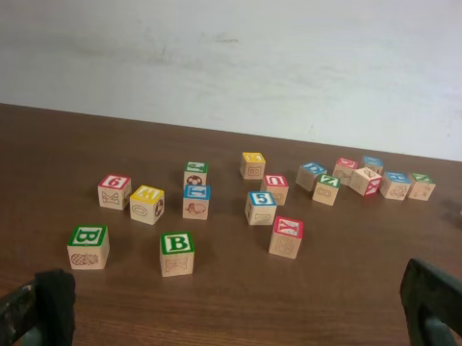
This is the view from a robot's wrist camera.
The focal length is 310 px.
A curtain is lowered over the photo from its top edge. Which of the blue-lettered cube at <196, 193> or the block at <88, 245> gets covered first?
the blue-lettered cube
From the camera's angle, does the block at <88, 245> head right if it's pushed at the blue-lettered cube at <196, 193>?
yes
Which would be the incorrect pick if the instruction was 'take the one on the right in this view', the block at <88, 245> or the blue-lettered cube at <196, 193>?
the block
